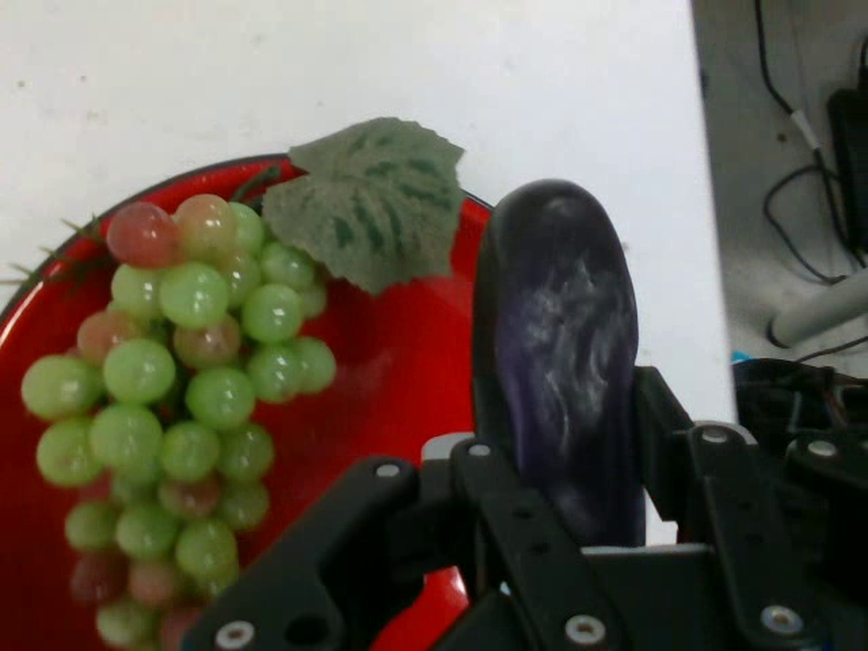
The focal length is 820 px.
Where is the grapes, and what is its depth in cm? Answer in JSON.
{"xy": [219, 398], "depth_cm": 25.8}
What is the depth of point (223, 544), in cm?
26.7
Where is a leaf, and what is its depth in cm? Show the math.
Position in the image: (361, 197)
Endpoints: (288, 156), (453, 238)
Apparent size = √((453 − 288)² + (238 − 156)²) = 184 px
Actual size ≈ 6.9 cm
Distance = focal length × actual size ÷ apparent size = 820 × 6.9 ÷ 184 = 30.8 cm
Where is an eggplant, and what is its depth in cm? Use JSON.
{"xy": [563, 351], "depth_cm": 18.6}
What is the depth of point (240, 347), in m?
0.272
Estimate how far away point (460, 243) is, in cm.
32.3
